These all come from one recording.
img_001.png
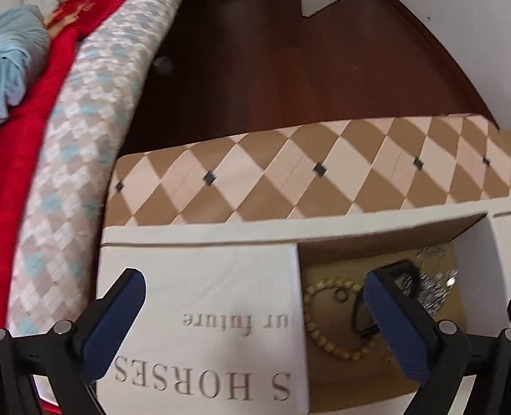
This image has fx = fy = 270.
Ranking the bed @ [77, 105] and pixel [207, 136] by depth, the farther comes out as pixel [207, 136].
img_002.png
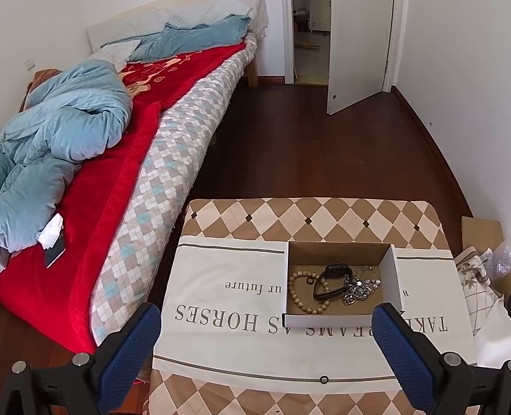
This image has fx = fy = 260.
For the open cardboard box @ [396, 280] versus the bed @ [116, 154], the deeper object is the bed.
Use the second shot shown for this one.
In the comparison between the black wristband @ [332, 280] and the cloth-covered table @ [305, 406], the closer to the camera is the cloth-covered table.
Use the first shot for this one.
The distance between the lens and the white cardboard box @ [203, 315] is 236 mm.
